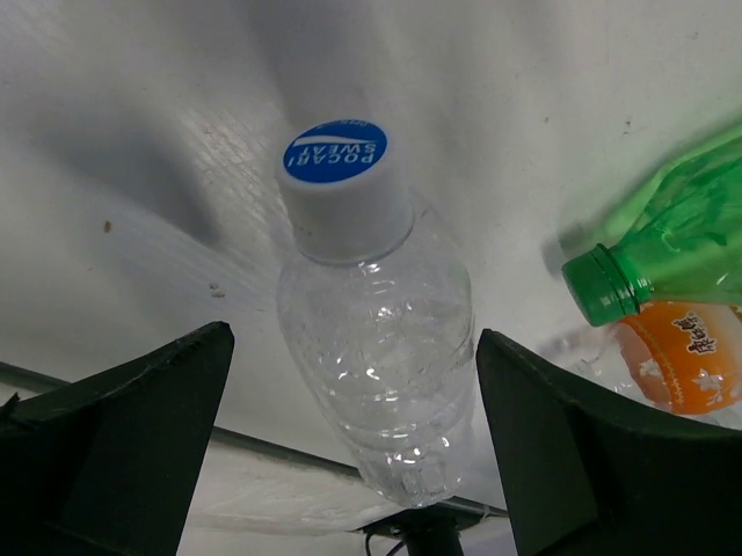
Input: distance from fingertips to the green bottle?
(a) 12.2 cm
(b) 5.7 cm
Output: a
